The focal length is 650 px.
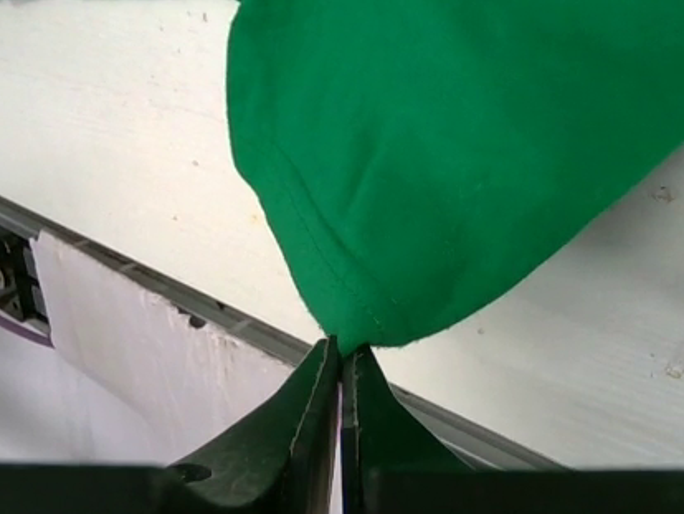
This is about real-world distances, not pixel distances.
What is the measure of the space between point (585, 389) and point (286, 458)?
0.16 metres

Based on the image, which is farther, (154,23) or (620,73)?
(154,23)

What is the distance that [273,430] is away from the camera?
0.298 feet

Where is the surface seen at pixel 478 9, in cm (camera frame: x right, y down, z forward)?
(4.0, -7.2, 18.9)

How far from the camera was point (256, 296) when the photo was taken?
30.9 cm

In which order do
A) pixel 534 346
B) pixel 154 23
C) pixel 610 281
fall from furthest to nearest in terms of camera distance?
pixel 154 23 → pixel 534 346 → pixel 610 281

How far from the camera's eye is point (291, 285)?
0.952ft

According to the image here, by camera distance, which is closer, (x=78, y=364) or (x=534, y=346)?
(x=534, y=346)

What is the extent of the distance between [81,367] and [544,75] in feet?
1.28

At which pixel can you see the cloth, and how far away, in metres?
[471, 106], 0.191 metres

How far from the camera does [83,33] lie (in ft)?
1.07

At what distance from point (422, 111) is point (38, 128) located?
0.27m

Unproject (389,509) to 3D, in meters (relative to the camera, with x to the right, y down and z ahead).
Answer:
(0.002, 0.013, 0.032)

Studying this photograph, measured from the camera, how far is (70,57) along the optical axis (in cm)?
34.0

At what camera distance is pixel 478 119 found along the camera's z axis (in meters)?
0.19

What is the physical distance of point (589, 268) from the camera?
0.20 meters

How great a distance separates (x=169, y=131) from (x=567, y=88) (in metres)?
0.19

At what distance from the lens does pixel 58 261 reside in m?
0.42
